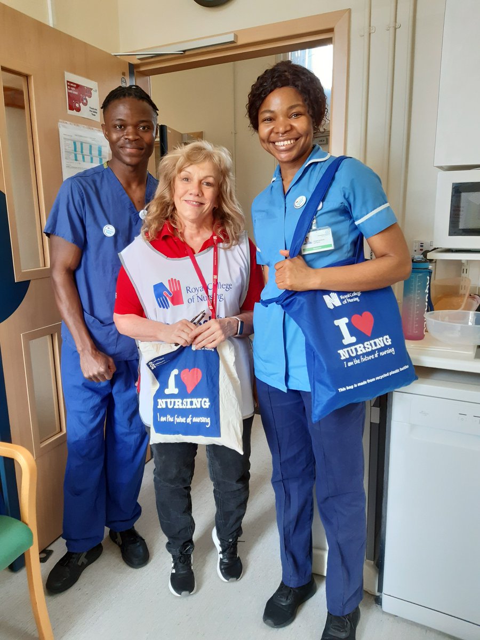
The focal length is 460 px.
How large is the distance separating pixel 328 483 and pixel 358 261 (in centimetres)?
62

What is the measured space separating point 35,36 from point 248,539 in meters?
2.09

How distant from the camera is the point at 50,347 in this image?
1873 mm

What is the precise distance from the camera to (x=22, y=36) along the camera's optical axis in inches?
63.2

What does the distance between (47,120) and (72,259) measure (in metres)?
0.59

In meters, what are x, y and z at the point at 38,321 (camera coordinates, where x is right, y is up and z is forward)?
(-0.77, -0.01, 1.74)

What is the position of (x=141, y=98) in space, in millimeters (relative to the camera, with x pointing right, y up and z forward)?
(-342, 768, 1596)

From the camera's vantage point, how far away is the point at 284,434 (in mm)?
1362

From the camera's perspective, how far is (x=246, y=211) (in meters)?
3.78

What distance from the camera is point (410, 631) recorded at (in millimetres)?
1439

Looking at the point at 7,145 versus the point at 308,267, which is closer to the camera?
the point at 308,267

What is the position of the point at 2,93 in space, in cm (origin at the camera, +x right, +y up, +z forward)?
(-81, 77, 156)

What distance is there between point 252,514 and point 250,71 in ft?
10.4

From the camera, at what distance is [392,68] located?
1.81 m

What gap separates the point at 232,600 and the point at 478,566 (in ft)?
2.62

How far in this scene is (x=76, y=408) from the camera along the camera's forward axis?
1655 millimetres

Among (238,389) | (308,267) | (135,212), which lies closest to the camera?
(308,267)

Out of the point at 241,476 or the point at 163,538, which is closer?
the point at 241,476

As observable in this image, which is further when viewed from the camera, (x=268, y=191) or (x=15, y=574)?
(x=15, y=574)

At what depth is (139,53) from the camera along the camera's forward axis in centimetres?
221

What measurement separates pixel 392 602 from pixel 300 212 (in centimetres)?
125

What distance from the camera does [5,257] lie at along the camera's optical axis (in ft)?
5.23

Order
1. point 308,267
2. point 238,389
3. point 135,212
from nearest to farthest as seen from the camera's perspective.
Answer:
point 308,267 → point 238,389 → point 135,212
